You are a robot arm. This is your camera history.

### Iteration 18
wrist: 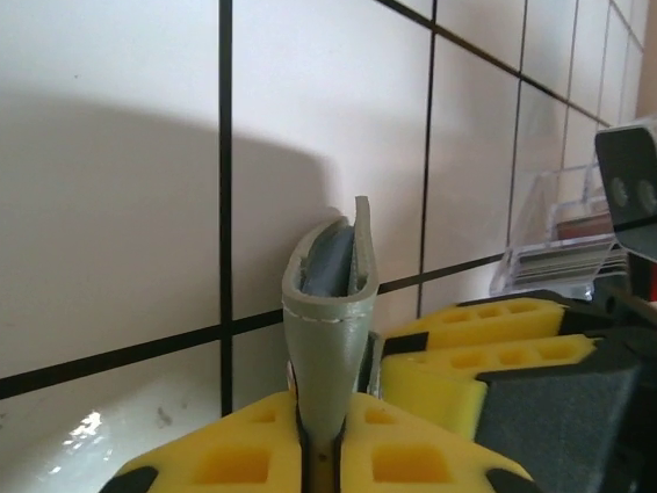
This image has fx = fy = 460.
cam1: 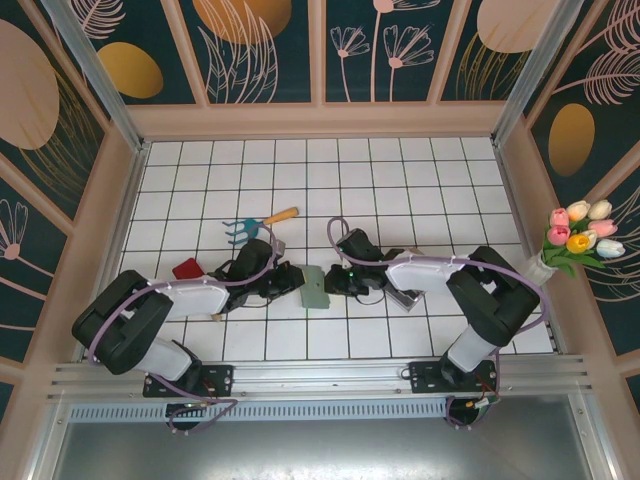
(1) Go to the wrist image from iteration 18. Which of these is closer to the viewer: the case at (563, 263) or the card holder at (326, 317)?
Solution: the card holder

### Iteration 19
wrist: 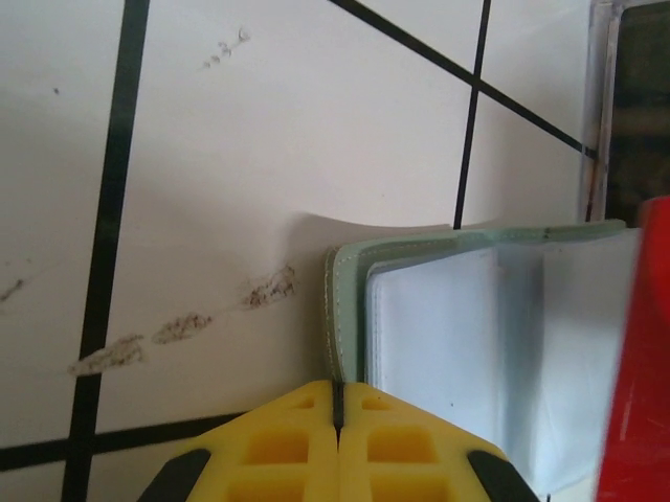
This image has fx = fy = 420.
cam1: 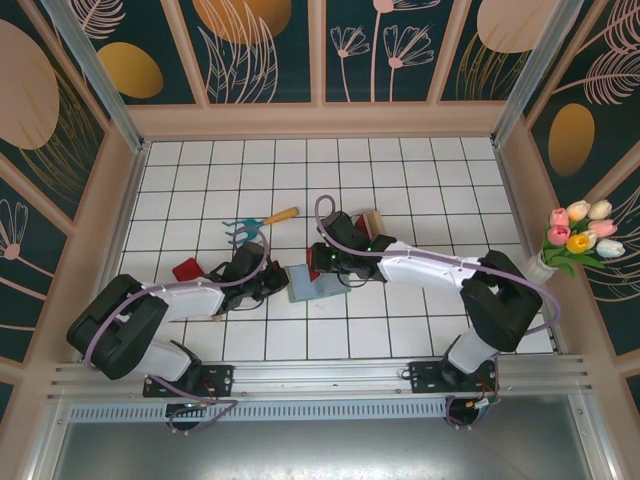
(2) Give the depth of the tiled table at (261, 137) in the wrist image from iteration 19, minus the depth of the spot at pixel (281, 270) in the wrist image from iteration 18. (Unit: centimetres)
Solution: -4.2 cm
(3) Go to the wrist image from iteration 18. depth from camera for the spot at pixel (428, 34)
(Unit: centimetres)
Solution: about 17.8 cm
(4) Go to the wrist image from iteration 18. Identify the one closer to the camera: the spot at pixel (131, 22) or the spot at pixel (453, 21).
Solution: the spot at pixel (131, 22)
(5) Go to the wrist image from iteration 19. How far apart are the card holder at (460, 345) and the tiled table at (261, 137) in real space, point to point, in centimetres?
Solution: about 8.4 cm
